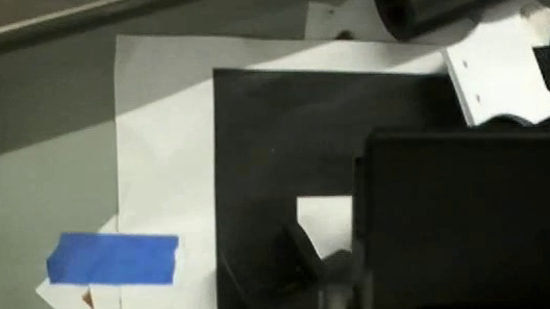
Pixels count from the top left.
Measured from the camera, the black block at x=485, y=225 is 13.7 centimetres away.
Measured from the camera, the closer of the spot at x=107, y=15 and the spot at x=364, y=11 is the spot at x=107, y=15.
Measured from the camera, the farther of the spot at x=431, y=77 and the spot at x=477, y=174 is the spot at x=431, y=77.
